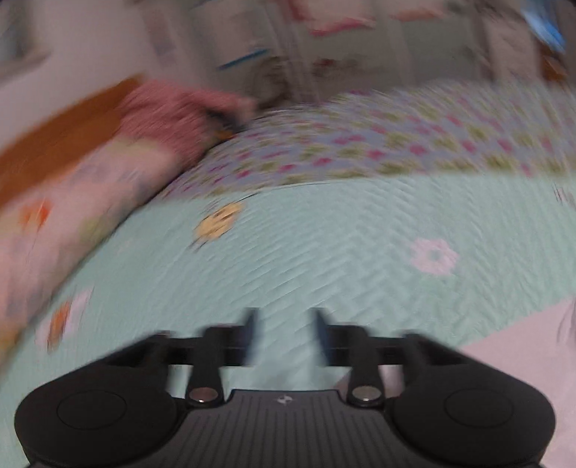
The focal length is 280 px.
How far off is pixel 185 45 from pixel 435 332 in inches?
93.34

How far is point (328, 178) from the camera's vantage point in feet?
1.479

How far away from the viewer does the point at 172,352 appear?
0.079 m

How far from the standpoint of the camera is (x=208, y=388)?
62 mm

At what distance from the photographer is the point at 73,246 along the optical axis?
0.504m

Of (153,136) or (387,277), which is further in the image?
(153,136)

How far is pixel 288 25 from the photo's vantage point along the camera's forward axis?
1508 mm

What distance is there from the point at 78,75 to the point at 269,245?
159.9 centimetres

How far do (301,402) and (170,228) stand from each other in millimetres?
508

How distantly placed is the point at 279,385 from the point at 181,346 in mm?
142

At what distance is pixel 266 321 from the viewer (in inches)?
9.98

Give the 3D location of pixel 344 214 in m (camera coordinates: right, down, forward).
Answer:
(0.072, -0.025, 0.351)

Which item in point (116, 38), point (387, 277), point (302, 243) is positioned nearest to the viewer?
point (387, 277)

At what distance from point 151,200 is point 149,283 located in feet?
1.417

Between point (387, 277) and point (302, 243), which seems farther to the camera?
point (302, 243)

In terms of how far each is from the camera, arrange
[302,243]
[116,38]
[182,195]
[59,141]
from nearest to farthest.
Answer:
[302,243]
[182,195]
[59,141]
[116,38]

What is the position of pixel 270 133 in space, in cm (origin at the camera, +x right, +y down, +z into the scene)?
(-5.5, -32.2, 84.4)

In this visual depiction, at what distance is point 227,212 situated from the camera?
47.0 cm

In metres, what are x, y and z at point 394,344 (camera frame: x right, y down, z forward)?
(0.035, 0.036, 0.081)

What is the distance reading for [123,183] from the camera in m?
0.653

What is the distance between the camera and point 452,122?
1.596ft

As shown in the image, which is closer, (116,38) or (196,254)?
(196,254)

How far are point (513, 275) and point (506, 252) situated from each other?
31mm
